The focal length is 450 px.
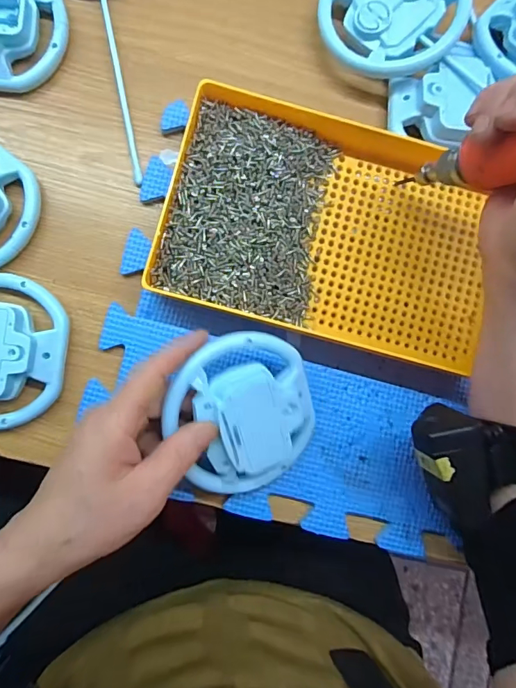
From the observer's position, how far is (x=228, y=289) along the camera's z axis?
0.296 metres

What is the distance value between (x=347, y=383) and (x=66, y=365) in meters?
0.201

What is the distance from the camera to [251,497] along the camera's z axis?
1.054 ft

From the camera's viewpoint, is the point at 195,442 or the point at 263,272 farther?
the point at 263,272

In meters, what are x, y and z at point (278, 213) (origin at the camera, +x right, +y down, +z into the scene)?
(0.014, -0.091, 0.307)

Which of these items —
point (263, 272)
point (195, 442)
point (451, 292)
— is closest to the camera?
point (195, 442)

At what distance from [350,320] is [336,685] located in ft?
0.868

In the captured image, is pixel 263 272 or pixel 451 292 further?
pixel 451 292

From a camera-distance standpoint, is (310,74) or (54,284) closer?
(54,284)

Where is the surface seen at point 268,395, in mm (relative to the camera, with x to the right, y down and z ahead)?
(6, 30, 277)

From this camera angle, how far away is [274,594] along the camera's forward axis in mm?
406

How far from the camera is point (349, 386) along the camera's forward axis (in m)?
0.333

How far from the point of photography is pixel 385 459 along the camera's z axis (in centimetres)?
33.3

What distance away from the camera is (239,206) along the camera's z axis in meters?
0.300

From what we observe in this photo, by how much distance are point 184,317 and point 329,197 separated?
0.446 feet

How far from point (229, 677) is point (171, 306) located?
267 millimetres

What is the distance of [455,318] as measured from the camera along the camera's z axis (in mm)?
333

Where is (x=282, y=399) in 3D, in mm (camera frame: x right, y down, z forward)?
(14, 34, 285)

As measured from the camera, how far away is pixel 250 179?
0.991 feet

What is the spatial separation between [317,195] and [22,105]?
23.1 centimetres

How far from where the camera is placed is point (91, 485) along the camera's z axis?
0.231 m

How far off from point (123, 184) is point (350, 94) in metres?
0.191

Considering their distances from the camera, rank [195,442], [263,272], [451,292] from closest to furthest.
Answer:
[195,442], [263,272], [451,292]
